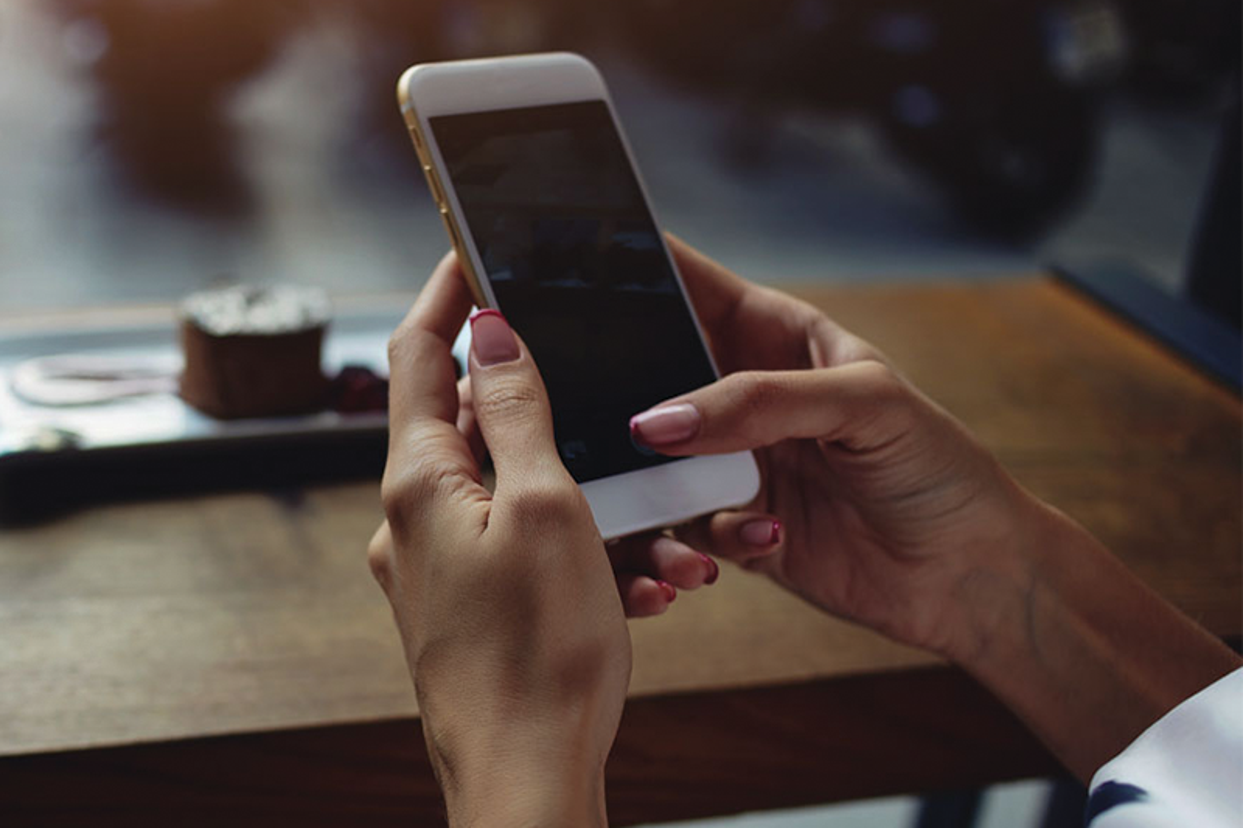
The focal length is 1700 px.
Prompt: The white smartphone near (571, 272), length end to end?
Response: around 0.133 m

